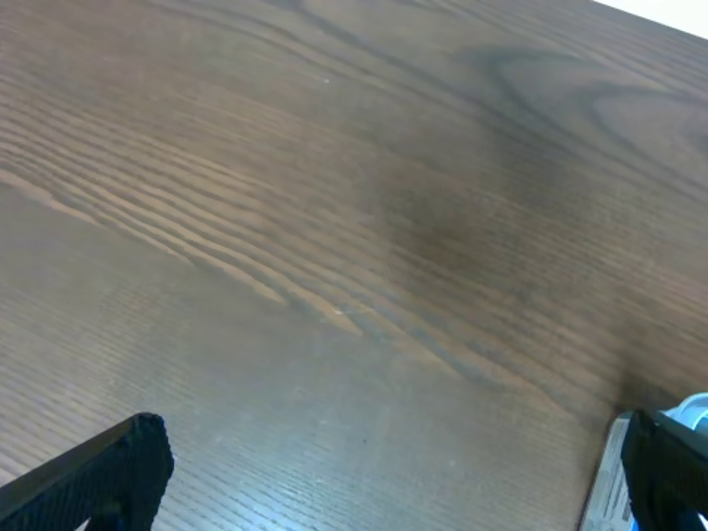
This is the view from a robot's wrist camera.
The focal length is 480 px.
Farther one, the point at column 359, row 112 or the point at column 201, row 462? Answer: The point at column 359, row 112.
Farther one, the point at column 658, row 52 or the point at column 28, row 463? Answer: The point at column 658, row 52.
Farther one, the point at column 614, row 474 or the point at column 612, row 208? Answer: The point at column 612, row 208.
I'd like the distance from the camera to the point at column 692, row 126. Give it in cm. Answer: 37 cm.
Measure how far the point at column 658, row 52 and the point at column 359, row 112 are from each other. Give it in cm. Answer: 26 cm.
